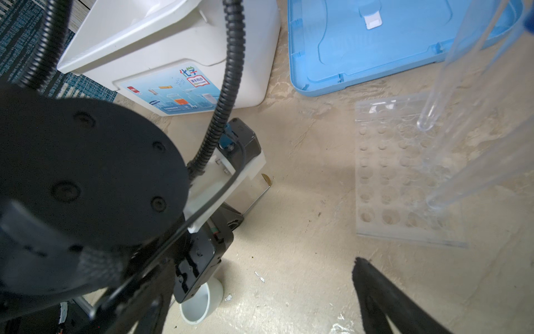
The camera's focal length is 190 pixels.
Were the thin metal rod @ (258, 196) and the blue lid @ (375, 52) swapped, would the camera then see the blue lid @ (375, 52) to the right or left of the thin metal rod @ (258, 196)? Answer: left
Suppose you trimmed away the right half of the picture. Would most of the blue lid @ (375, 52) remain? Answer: no
